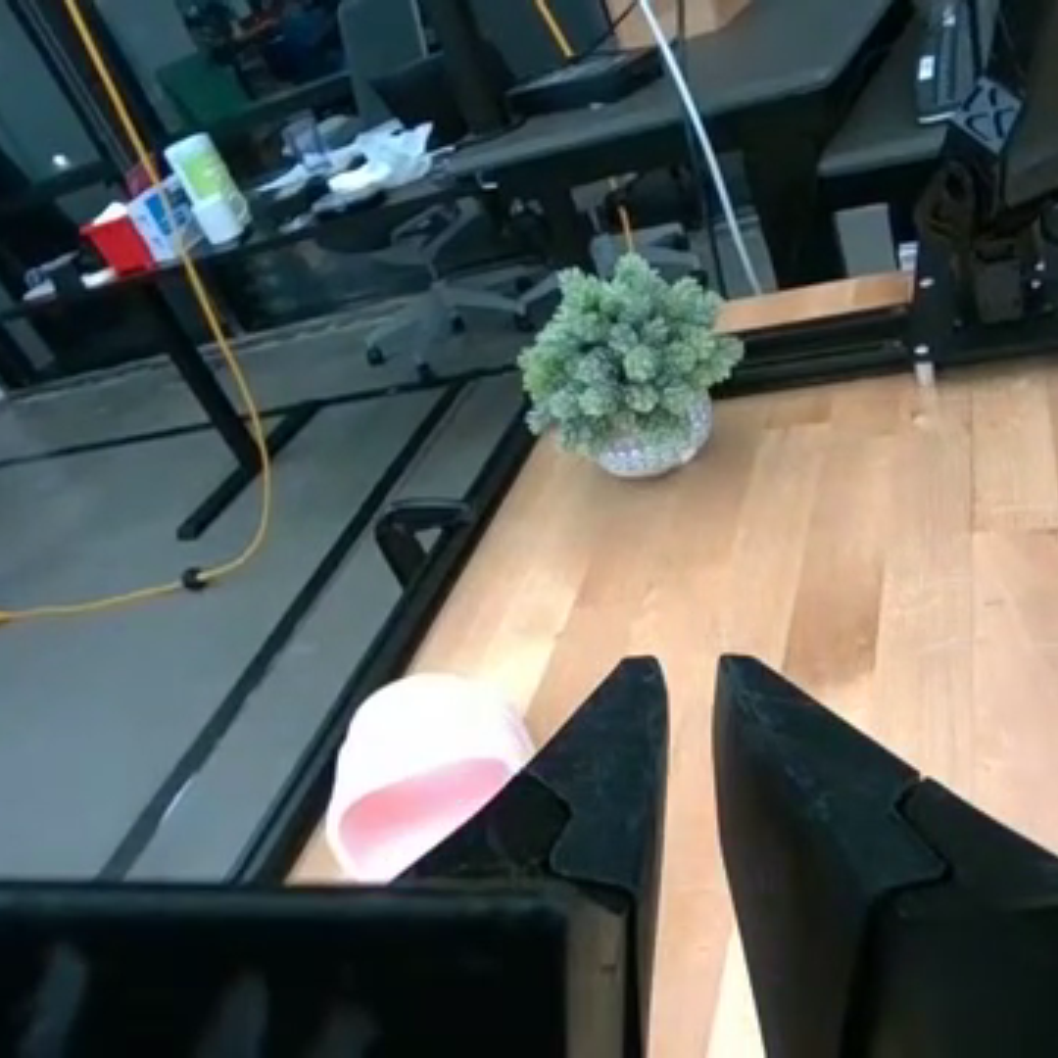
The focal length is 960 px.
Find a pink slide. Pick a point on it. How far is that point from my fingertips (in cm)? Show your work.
Where the fingertips would meet: at (693, 704), depth ≈ 11.0 cm
Pink slide: at (436, 747), depth ≈ 45.9 cm
Ahead = object depth - fingertip depth = 45.9 - 11.0 = 34.9 cm
Right of the fingertips ≈ -9.1 cm
Down from the fingertips ≈ 8.2 cm
Straight-line distance = √(ahead² + right² + down²) = √(34.9² + (-9.1)² + 8.2²) = 37.0 cm
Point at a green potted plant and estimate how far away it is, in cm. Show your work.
Location: (627, 362)
Edges: (584, 455), (673, 282)
Size in pixels = √((673 - 584)² + (455 - 282)²) = 195 px
Real size ≈ 12.8 cm
Distance = focal length · real size / size in pixels = 960 · 12.8 / 195 = 63.0 cm
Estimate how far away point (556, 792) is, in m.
0.071
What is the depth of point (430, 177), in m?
1.969
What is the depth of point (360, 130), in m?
2.415
